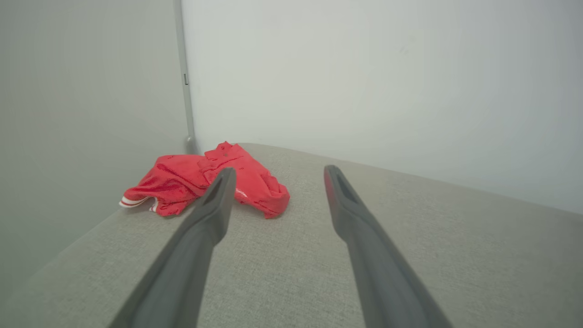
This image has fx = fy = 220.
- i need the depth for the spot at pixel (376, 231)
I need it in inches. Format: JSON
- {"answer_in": 2.7}
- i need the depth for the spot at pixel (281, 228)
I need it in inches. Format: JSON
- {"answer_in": 12.0}
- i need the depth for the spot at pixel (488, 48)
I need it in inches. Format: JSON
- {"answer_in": 20.0}
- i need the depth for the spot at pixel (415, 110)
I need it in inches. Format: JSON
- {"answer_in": 23.9}
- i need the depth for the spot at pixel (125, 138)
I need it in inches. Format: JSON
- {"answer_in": 23.6}
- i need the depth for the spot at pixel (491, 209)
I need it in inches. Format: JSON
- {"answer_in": 15.1}
